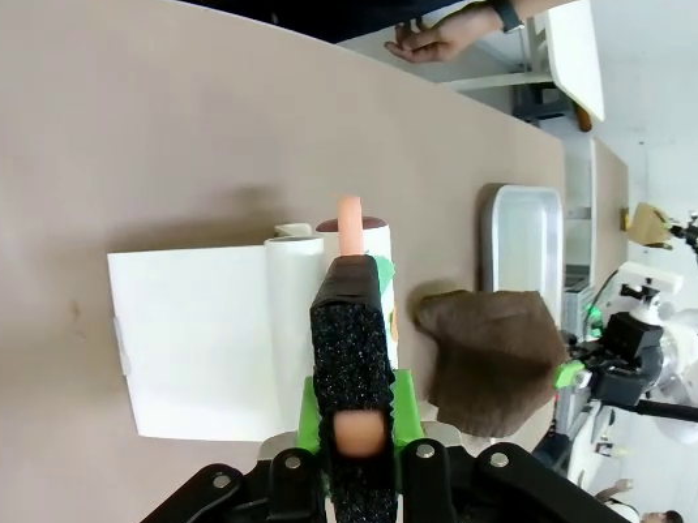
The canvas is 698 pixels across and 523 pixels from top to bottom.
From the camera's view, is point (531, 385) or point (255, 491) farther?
point (531, 385)

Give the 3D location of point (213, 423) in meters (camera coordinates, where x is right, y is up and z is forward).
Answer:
(-0.070, -0.083, 0.225)

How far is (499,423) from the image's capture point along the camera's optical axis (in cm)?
39.9

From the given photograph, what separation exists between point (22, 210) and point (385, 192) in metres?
0.282

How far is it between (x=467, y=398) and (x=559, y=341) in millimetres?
102

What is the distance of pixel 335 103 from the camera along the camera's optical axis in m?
0.341

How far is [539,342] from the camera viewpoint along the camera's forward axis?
39.9 cm

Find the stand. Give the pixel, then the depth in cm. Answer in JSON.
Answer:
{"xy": [195, 352], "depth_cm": 22.0}

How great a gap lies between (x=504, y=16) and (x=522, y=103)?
10.765ft

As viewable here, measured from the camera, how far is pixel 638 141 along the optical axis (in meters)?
3.325

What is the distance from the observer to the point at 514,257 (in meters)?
0.650

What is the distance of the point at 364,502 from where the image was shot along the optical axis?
4.67 inches

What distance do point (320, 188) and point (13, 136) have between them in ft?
0.682

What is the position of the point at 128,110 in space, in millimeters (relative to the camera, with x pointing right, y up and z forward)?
(-114, 79, 218)

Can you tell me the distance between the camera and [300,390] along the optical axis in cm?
20.4

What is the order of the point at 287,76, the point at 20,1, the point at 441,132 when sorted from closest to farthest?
the point at 20,1 < the point at 287,76 < the point at 441,132

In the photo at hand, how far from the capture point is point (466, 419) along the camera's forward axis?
0.420m

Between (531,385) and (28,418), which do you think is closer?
(28,418)
